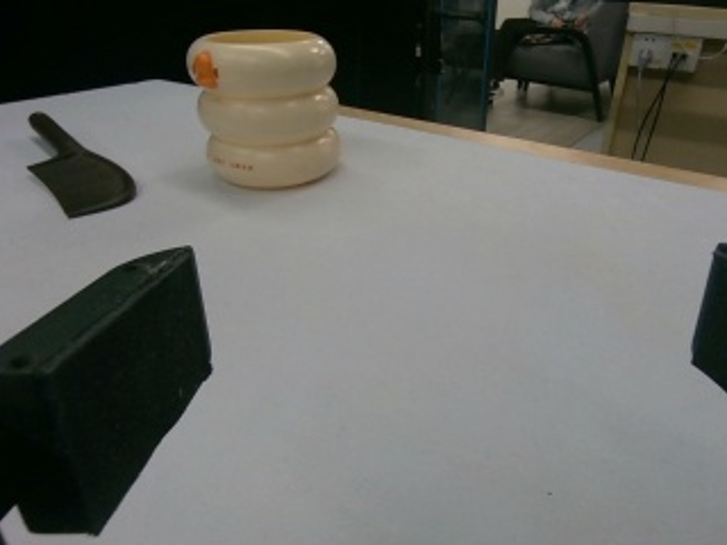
To increase the gap between the cup and the long straight handle by moving only the cup, do I sweep it left or right in the image? Format: JSON
Answer: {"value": "right"}
Would shifting the cup to the right, in the camera's view, reduce its clearance from the long straight handle? Format: JSON
Answer: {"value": "no"}
